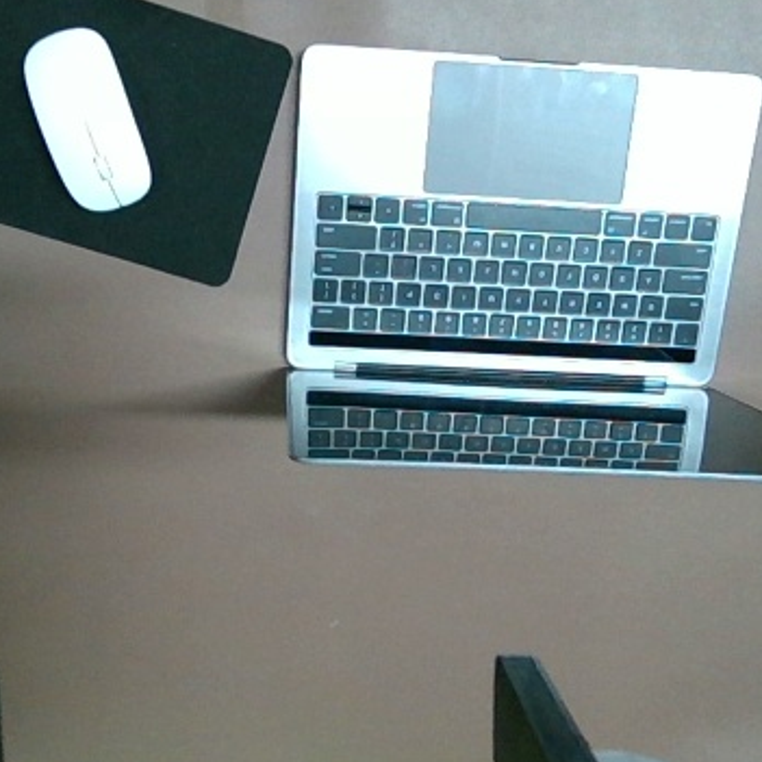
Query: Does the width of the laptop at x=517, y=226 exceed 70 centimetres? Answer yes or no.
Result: no
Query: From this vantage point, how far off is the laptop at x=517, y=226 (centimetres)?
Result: 56.3
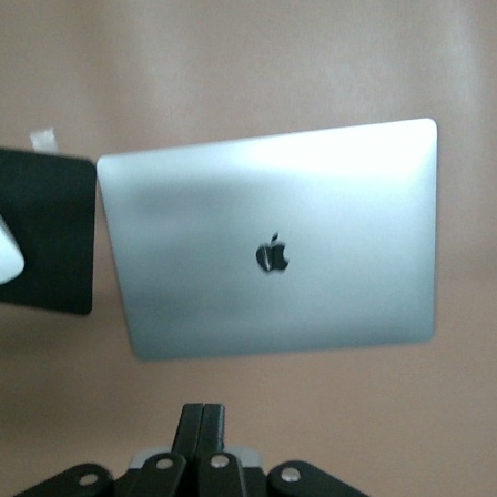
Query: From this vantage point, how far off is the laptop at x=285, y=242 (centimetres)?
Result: 40.7
